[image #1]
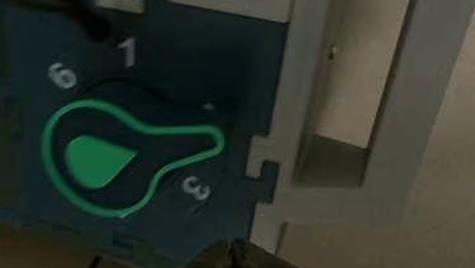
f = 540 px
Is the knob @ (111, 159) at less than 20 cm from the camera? yes
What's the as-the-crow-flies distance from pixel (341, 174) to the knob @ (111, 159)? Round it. about 8 cm
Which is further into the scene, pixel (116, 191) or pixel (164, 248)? pixel (164, 248)
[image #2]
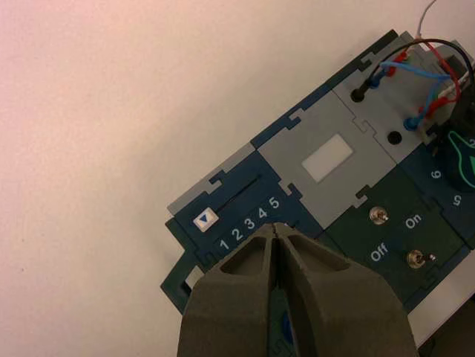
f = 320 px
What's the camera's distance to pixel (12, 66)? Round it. about 41 cm
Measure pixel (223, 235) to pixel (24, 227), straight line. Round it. about 25 cm
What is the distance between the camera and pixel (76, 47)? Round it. about 41 cm
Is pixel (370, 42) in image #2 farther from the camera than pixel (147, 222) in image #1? yes
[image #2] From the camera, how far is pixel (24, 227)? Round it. about 38 cm
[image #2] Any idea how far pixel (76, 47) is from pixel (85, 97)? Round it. about 7 cm
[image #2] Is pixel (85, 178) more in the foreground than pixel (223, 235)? no
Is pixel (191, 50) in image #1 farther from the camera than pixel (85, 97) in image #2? no
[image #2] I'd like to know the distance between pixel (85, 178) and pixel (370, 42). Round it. about 41 cm
